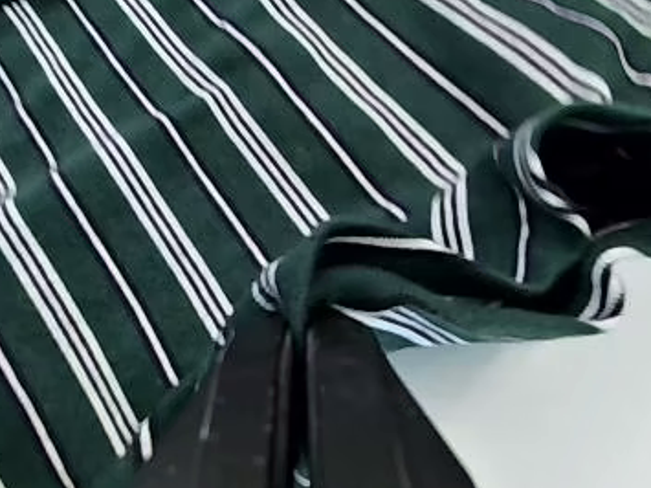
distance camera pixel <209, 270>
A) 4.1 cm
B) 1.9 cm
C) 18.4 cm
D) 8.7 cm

C) 18.4 cm

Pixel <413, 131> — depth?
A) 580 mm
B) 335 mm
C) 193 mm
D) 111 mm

C) 193 mm

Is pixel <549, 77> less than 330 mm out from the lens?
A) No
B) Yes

B) Yes

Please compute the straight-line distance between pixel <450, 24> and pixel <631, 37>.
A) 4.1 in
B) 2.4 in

B) 2.4 in

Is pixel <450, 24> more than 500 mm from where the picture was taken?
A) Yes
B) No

B) No

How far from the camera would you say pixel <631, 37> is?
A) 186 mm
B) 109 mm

A) 186 mm

